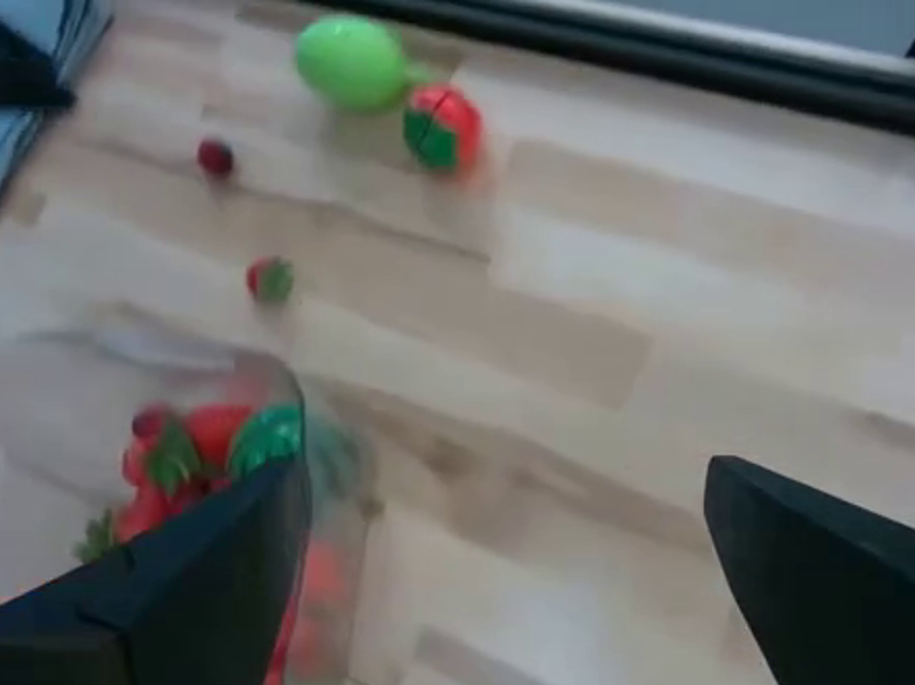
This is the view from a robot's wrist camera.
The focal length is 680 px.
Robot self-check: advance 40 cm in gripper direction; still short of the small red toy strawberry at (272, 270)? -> Nope.
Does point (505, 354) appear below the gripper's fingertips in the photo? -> Nope.
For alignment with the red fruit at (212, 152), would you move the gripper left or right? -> Left.
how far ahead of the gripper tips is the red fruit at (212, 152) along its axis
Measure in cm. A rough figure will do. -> 34 cm.
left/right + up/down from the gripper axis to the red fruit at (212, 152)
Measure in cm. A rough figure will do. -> Left 17 cm / up 4 cm.
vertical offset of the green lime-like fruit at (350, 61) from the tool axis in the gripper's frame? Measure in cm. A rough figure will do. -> Up 9 cm.
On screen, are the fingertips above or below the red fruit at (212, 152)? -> Below.
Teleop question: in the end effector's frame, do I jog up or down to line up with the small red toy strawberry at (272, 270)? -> Down.
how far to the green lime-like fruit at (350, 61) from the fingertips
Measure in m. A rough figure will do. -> 0.34 m.
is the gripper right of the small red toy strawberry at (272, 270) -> Yep.
